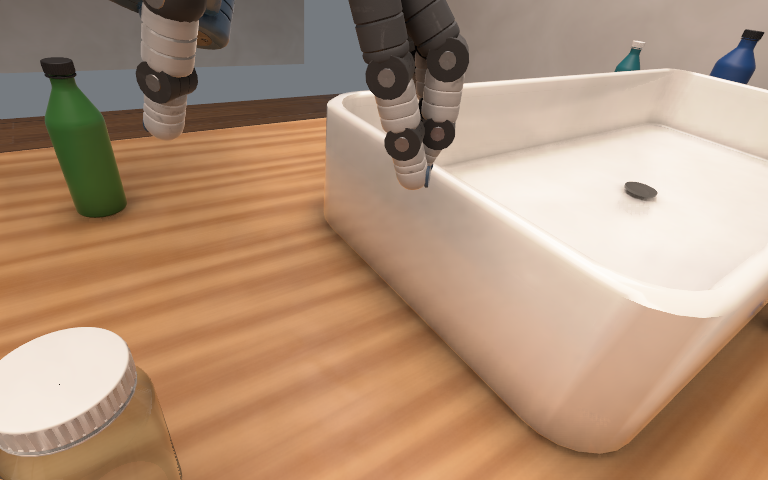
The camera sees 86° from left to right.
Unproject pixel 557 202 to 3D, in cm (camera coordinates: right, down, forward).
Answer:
(26.7, -5.8, 63.6)

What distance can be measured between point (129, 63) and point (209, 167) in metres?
4.500

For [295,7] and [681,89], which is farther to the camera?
[295,7]

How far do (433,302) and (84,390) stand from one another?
283mm

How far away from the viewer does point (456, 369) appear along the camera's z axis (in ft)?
1.256

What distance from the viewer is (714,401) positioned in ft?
1.263

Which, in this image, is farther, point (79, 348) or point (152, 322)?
point (152, 322)

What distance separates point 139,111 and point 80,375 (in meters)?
3.727

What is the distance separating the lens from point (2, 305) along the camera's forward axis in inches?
15.22

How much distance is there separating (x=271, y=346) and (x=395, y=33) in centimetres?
29.1

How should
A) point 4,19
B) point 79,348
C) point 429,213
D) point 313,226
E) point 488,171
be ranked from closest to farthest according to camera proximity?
1. point 79,348
2. point 429,213
3. point 313,226
4. point 488,171
5. point 4,19

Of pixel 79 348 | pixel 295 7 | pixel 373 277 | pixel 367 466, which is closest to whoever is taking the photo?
pixel 79 348

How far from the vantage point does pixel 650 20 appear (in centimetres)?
178.9

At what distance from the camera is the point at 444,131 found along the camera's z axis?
0.245 metres

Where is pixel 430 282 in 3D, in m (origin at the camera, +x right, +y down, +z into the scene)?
(0.045, 0.041, 0.398)

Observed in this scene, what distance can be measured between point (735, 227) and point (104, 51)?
197.26 inches

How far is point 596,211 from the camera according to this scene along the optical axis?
625 mm

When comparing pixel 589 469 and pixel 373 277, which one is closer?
pixel 589 469

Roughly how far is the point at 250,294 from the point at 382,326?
143 mm

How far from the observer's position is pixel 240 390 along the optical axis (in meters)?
0.341

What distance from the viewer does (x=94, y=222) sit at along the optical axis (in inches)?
19.99

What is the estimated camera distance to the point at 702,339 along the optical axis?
0.254m

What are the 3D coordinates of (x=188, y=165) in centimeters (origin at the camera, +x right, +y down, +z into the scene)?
(-31.1, -11.9, 65.8)
